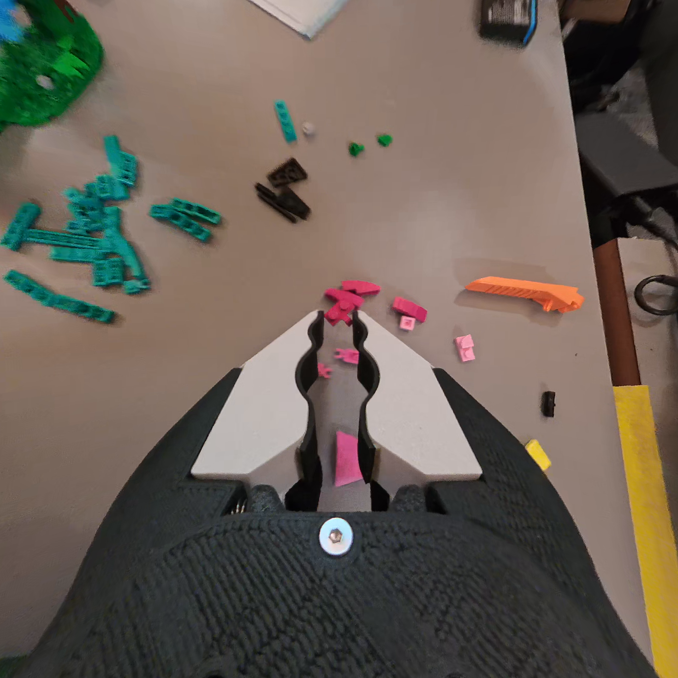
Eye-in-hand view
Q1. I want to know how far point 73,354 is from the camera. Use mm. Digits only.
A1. 172

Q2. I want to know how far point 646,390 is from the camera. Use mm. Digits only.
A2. 188

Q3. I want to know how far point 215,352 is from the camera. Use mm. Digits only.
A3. 178

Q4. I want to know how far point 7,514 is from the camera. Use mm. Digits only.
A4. 155

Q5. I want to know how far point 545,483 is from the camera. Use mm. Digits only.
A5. 62

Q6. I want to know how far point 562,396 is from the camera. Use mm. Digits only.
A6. 185

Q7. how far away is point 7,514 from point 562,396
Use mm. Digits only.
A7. 332

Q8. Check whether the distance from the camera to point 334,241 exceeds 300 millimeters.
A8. No.

